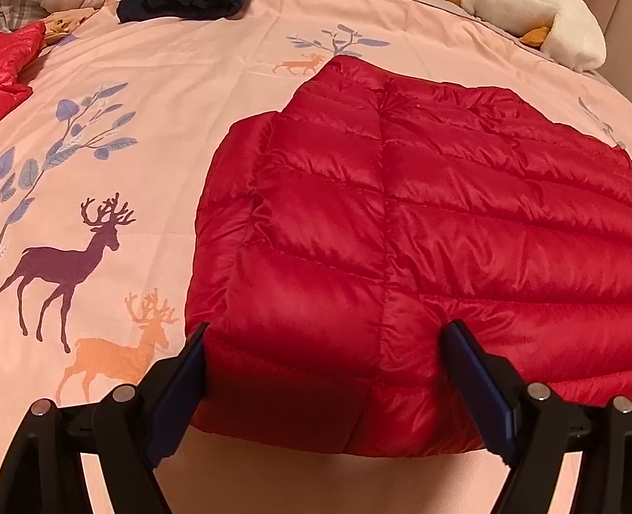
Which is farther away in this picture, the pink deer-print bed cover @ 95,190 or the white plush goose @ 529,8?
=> It would be the white plush goose.
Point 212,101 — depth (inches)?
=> The depth is 11.0in.
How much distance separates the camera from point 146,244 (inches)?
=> About 7.0in.
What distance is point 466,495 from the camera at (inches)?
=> Estimated at 4.5in.
